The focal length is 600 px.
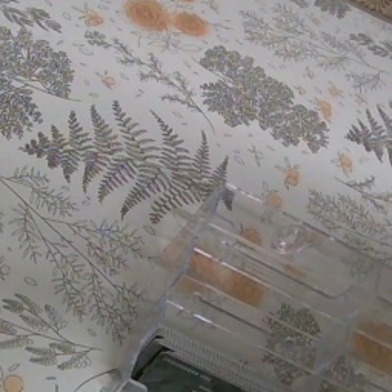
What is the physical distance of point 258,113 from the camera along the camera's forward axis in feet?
1.67

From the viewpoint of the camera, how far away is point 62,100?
16.99 inches

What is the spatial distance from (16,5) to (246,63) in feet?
0.67

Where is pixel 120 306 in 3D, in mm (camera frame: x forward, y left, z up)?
(367, 47, -68)

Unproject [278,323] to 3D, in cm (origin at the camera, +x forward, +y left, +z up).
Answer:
(41.0, -5.5, -8.6)

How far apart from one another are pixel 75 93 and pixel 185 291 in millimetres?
168

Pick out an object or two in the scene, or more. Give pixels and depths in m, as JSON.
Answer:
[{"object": "card holder", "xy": [316, 300], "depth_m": 0.433}]

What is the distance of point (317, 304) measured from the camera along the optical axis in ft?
1.41

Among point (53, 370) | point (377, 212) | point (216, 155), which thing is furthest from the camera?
point (377, 212)

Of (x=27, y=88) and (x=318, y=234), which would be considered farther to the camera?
(x=318, y=234)

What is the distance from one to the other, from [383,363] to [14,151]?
0.29 m

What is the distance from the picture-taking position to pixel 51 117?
1.379 ft

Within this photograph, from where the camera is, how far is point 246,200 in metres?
0.45

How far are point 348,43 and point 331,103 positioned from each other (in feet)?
0.33

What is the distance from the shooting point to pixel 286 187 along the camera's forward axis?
0.48m

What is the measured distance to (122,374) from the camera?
0.34m

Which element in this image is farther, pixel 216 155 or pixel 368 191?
pixel 368 191

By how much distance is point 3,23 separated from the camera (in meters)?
0.45
